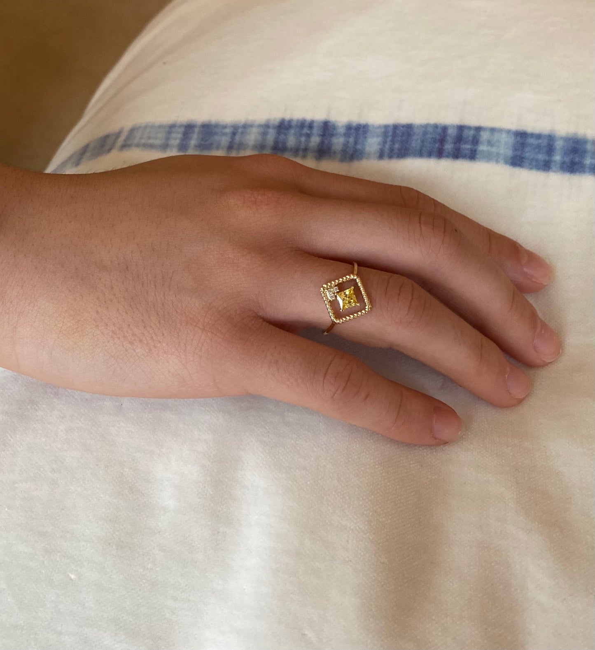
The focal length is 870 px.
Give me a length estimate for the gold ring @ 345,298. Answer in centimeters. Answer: ~1.9 centimetres.
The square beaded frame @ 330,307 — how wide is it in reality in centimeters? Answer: ~1.1 centimetres.
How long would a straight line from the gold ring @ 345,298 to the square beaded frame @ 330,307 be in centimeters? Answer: ~0.4 centimetres.
